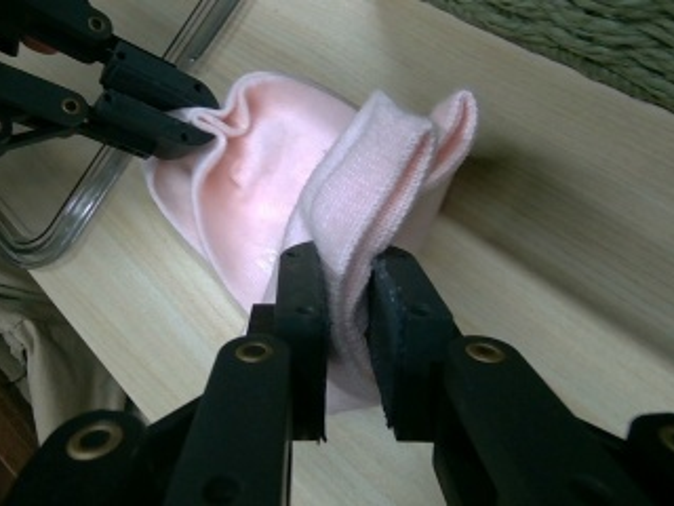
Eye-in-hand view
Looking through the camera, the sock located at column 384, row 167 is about 9.6 centimeters away.
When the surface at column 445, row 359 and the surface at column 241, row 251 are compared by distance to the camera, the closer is the surface at column 445, row 359.
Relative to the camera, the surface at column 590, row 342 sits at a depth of 13.8 centimeters.
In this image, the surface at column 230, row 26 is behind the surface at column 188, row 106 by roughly 3.1 centimeters.
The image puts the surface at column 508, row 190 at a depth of 15.0 centimeters.
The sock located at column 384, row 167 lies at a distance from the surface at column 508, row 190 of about 7.0 centimeters.
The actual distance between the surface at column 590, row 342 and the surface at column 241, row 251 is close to 11.5 centimeters.
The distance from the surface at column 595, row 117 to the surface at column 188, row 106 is 13.4 centimeters.
